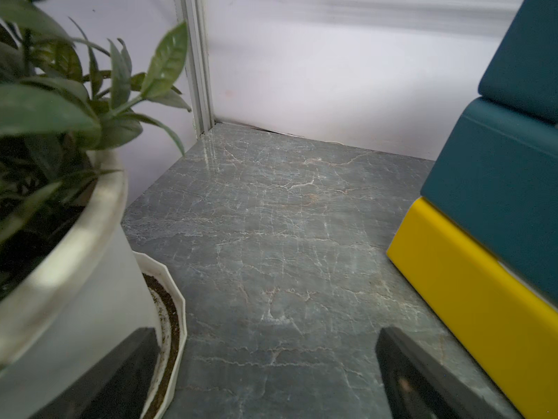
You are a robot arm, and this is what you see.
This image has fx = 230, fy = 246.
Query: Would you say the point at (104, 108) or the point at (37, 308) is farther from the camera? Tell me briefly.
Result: The point at (104, 108), by depth.
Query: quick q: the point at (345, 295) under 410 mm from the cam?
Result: yes
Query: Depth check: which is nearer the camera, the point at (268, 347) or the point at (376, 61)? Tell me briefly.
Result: The point at (268, 347) sits closer.
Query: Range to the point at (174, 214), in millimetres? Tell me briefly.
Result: I'd estimate 279 mm.
